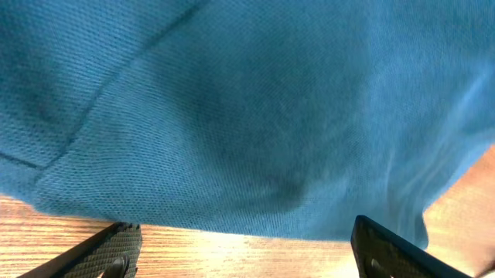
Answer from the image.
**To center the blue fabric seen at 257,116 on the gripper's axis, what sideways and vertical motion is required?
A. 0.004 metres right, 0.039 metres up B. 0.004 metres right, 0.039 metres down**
A

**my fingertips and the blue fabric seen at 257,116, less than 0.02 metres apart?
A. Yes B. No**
B

